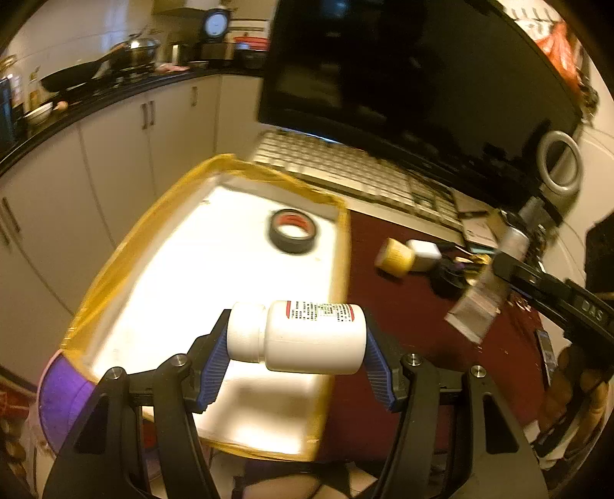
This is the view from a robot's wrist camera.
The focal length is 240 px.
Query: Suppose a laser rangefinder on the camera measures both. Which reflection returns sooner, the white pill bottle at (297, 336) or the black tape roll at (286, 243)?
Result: The white pill bottle
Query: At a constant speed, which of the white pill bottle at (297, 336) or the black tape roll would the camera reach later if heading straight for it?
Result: The black tape roll
